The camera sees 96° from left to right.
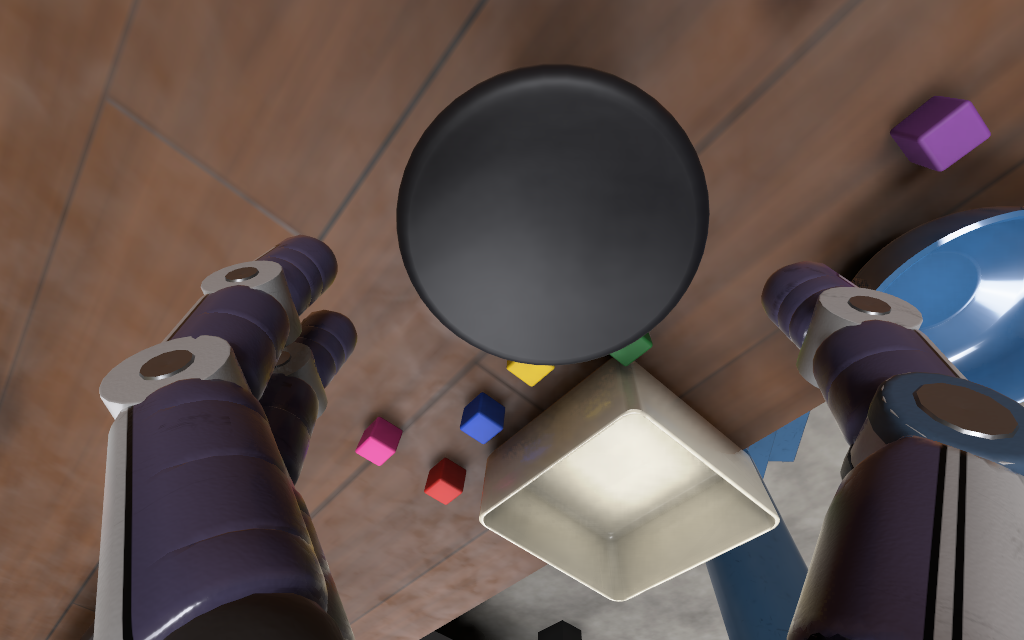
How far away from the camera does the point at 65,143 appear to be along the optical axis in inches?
9.80

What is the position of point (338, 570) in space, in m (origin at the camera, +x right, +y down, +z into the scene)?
(-0.167, 0.241, 0.447)

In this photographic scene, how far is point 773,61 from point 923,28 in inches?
2.39

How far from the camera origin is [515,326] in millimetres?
124

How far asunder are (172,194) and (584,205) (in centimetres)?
26.1

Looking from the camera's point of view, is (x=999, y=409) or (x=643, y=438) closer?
(x=999, y=409)

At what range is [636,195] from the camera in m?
0.104

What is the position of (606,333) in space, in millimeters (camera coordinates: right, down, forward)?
(25, 4, 124)

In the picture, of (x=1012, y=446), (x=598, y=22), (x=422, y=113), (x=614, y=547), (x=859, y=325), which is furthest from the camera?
(x=614, y=547)

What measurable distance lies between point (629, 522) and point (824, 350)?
326mm

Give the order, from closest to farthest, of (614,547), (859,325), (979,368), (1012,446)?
(1012,446)
(859,325)
(979,368)
(614,547)

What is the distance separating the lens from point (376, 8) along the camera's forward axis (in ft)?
0.685

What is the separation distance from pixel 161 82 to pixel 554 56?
0.636 ft

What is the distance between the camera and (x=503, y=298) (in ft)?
0.394

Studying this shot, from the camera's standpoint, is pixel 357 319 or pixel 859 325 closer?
pixel 859 325

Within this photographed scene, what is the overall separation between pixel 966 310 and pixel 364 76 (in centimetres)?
34.4

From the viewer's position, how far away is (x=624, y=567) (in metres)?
0.361

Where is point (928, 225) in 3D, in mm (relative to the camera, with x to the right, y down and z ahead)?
(196, -44, 218)

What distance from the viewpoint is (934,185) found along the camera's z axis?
0.233 meters

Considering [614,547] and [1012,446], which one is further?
[614,547]

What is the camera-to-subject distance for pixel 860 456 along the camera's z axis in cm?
7.9

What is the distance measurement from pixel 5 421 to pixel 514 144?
49.4cm

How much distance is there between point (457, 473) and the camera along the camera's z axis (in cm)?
35.2
